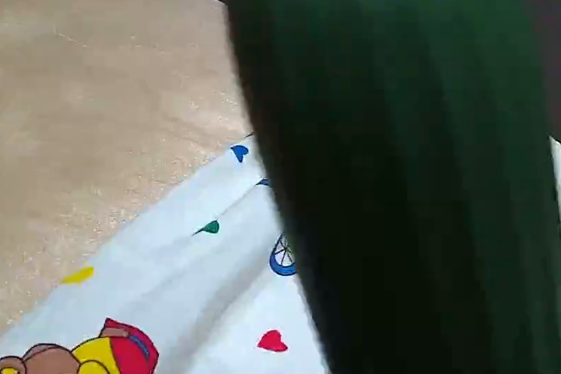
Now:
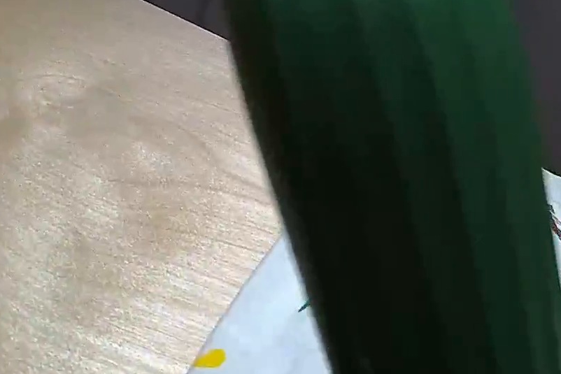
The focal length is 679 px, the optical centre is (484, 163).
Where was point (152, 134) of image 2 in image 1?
[96, 77]
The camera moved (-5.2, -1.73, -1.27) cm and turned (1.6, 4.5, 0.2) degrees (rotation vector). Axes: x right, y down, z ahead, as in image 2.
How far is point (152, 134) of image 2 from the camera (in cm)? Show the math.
Same point in image 1: (96, 77)
Lens distortion: too large to triangulate
Depth ≈ 30.1 cm
